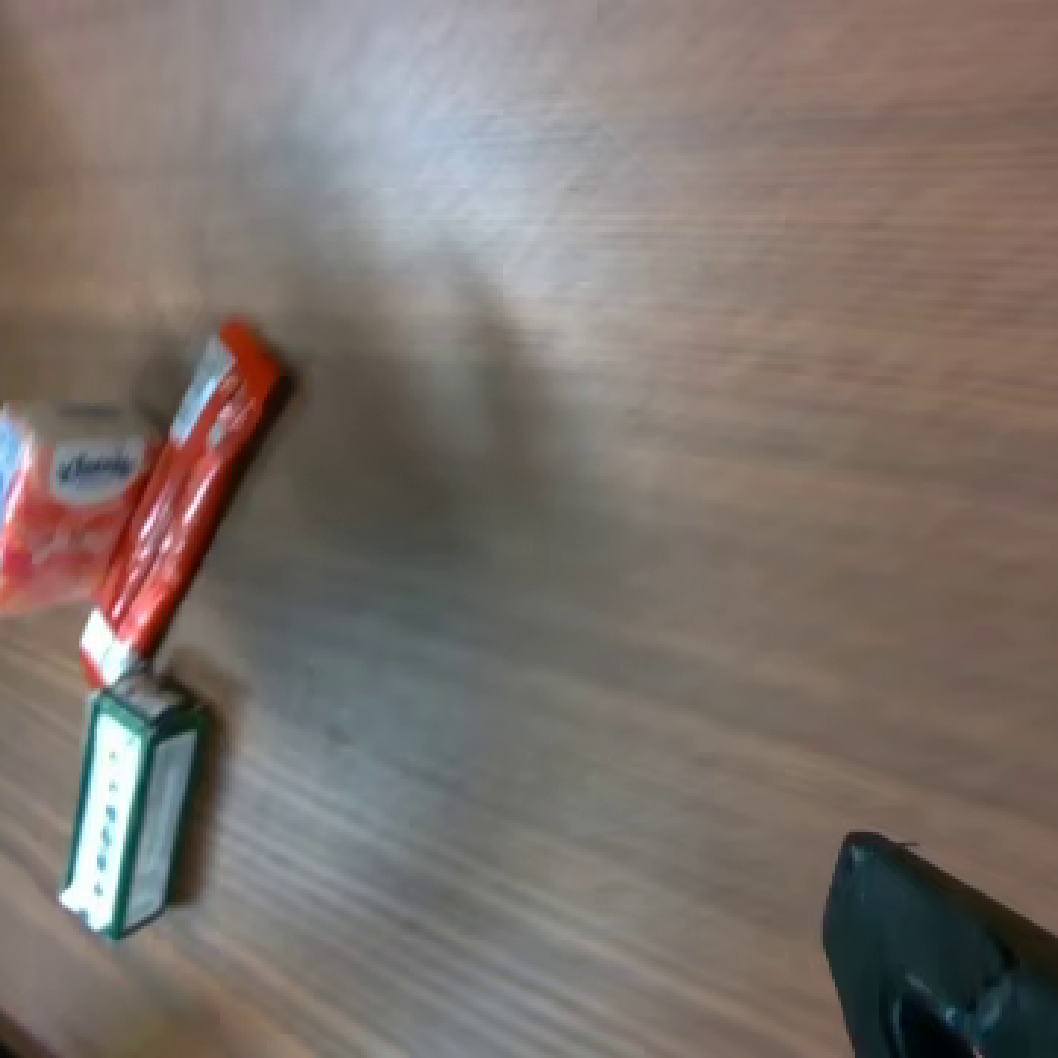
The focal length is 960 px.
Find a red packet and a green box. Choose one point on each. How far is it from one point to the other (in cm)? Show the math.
Red packet: pixel (227, 407), depth: about 29.7 cm
Green box: pixel (145, 715), depth: about 32.1 cm
Difference across the image: about 10.6 cm
Depth difference = 32.1 - 29.7 = 2.4 cm
Distance = sqrt(difference across the image^2 + depth difference^2) = sqrt(10.6^2 + 2.4^2) = 10.9 cm
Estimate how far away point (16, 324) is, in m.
0.37
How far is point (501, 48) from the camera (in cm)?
23.7
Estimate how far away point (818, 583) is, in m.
0.21
